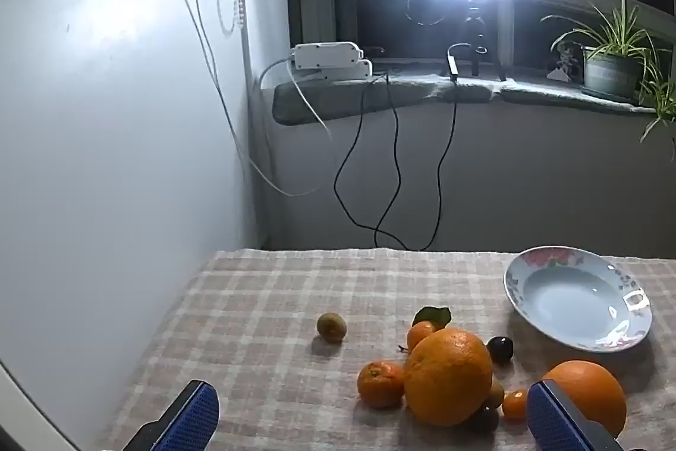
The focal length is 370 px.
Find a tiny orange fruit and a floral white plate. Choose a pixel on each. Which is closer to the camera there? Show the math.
Tiny orange fruit: at (381, 379), depth ≈ 27.9 cm
Floral white plate: at (569, 293), depth ≈ 38.5 cm
Depths: 27.9 < 38.5
Answer: tiny orange fruit
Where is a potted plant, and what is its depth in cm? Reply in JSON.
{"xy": [616, 65], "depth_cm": 55.4}
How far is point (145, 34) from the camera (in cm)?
29.8
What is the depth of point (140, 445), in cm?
6.8
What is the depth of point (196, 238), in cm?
48.1
